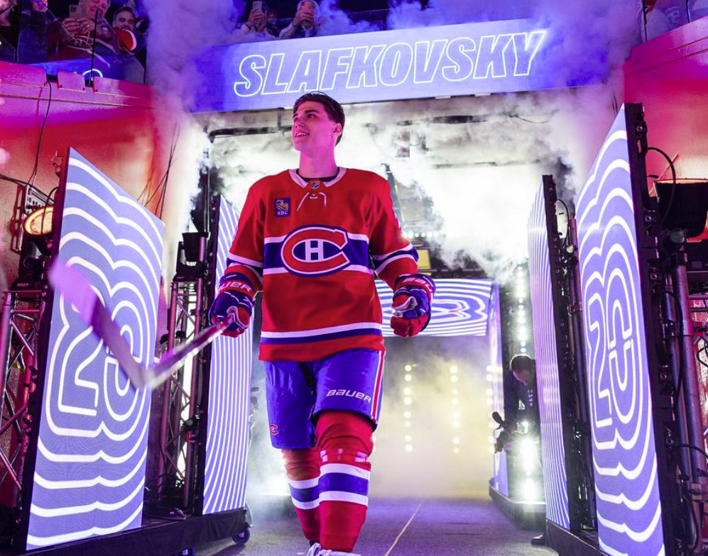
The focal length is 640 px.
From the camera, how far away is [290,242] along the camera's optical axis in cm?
213

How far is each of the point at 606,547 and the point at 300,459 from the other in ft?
4.12

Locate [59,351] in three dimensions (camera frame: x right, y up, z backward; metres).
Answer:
(-1.15, -0.29, -2.48)

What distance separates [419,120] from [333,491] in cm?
447

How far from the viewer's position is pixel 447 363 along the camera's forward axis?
38.2 feet

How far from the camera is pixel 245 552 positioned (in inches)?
145

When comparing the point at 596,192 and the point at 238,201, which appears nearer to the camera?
the point at 596,192

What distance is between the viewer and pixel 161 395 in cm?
537

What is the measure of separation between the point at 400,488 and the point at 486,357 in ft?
9.11

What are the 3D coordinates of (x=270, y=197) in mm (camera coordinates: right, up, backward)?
(-291, 282, -2236)

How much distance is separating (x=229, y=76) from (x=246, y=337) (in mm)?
2502

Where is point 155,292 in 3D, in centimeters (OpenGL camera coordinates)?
(-107, -8, -343)

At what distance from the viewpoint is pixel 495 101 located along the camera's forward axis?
549cm

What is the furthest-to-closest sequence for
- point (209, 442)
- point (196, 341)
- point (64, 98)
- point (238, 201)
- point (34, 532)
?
point (238, 201) > point (64, 98) > point (209, 442) > point (34, 532) > point (196, 341)

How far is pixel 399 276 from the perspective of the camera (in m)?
2.19

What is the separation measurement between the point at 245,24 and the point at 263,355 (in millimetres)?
4917

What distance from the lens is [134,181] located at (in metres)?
5.36

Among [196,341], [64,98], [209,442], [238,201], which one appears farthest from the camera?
[238,201]

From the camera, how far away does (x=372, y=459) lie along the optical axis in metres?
11.2

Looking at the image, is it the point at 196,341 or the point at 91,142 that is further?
the point at 91,142

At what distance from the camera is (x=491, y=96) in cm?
545

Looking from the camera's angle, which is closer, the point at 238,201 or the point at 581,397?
the point at 581,397

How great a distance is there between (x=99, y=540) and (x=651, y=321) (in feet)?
7.32
